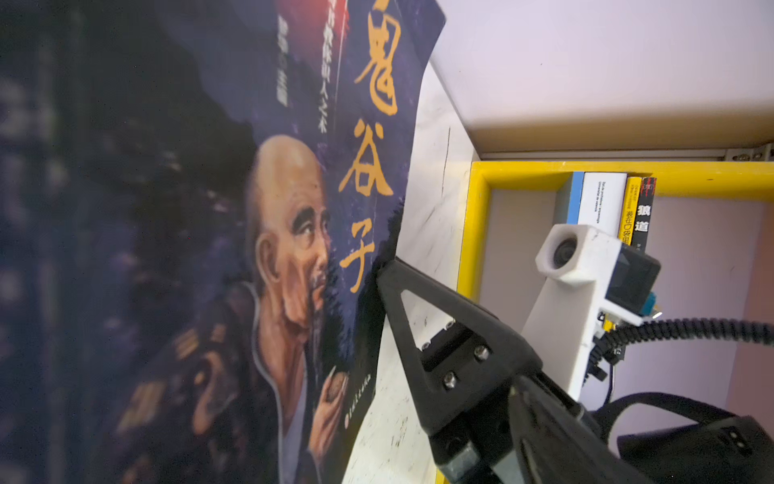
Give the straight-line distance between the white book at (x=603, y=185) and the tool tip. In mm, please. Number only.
392

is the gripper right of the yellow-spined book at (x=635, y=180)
No.

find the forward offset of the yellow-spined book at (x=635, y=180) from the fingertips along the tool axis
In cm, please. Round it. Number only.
25

